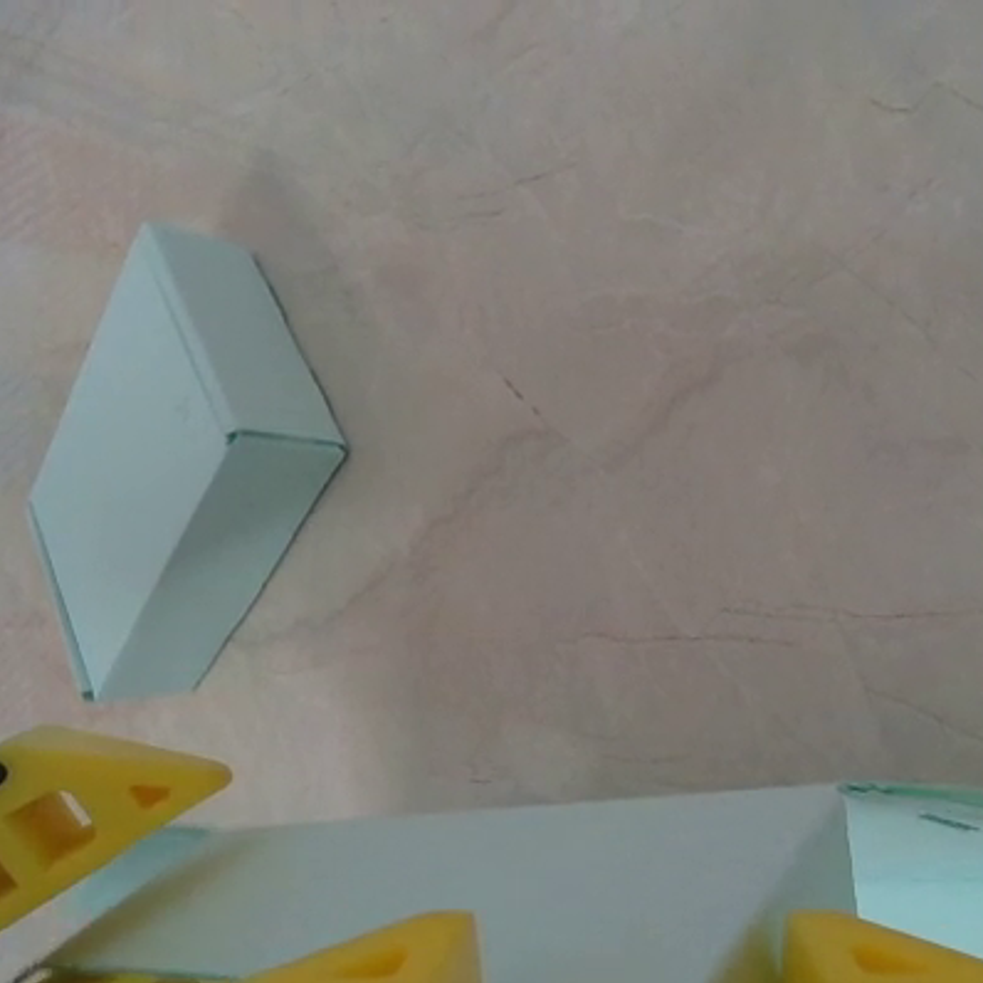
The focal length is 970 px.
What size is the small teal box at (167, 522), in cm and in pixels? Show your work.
Physical size ≈ 17.2 cm
Edge pixels: (95, 699), (265, 283)
Size in the image = √((265 − 95)² + (699 − 283)²) = 449 px
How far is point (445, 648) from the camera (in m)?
0.299
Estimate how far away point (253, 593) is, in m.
0.367
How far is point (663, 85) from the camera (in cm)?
24.0
